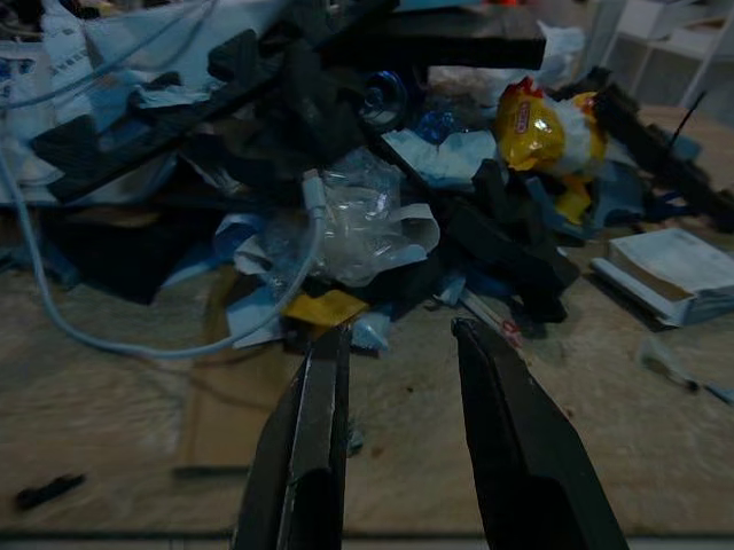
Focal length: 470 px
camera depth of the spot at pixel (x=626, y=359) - 260 millimetres.
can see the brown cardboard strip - True.
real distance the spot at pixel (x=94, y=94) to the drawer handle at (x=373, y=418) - Not found.
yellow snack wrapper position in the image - (x=533, y=120)
